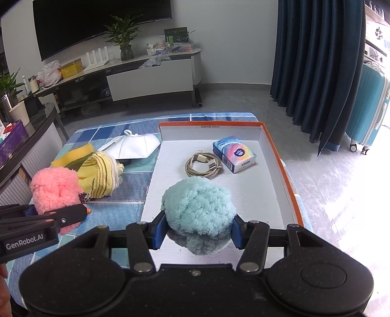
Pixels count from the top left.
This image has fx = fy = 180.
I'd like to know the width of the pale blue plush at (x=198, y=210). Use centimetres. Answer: It measures about 4.3 centimetres.
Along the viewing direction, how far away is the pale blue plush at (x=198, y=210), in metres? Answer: About 0.107 metres.
